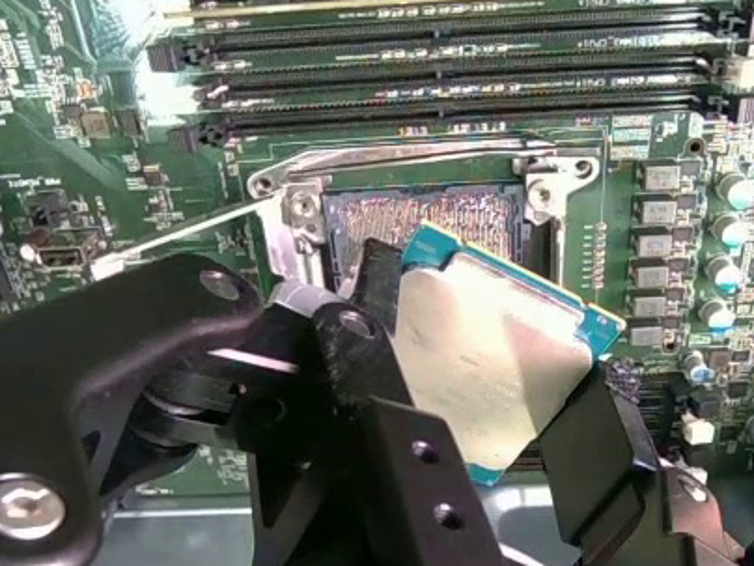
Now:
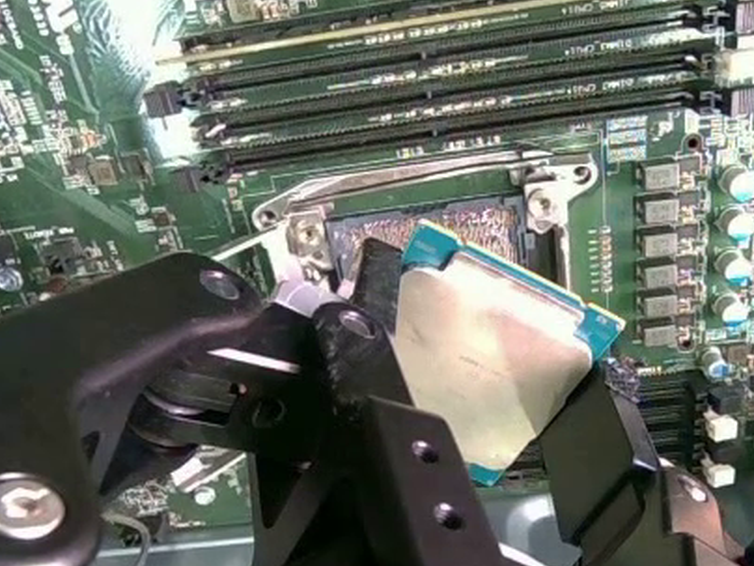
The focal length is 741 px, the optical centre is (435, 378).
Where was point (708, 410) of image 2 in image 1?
[686, 413]
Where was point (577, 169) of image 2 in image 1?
[579, 162]
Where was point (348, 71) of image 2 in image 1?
[358, 43]
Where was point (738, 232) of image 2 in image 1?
[731, 239]
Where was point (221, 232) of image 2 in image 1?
[214, 196]
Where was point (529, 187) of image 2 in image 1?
[530, 177]
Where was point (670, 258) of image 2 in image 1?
[663, 260]
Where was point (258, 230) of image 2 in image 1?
[252, 198]
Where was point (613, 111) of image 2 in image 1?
[620, 107]
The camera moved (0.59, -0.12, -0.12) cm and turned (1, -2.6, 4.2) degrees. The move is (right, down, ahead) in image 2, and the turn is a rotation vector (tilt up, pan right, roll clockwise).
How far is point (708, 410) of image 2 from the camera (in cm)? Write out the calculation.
In image 1: (686, 413)
Lens distortion: small
With the camera's turn undone = (686, 413) rotated by (-1, 2.6, -4.2) degrees = (727, 407)
Shift in x = 727 - 708 = 19 px
Pixels from centre = 727 - 435 = 292 px
Depth = (focal length × move right - pixels from centre × move ahead) / shift = (741 × 0.59 - 292 × (-0.12)) / 19 = (437.19 - (-35.04)) / 19 = 472.23 / 19 = 24.9 cm
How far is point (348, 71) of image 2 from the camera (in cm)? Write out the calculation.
In image 1: (358, 43)
Lens distortion: small
With the camera's turn undone = (358, 43) rotated by (-1, 2.6, -4.2) degrees = (369, 65)
Shift in x = 369 - 348 = 21 px
Pixels from centre = 369 - 435 = -66 px
Depth = (focal length × move right - pixels from centre × move ahead) / shift = (741 × 0.59 - (-66) × (-0.12)) / 21 = (437.19 - 7.92) / 21 = 429.27 / 21 = 20.4 cm
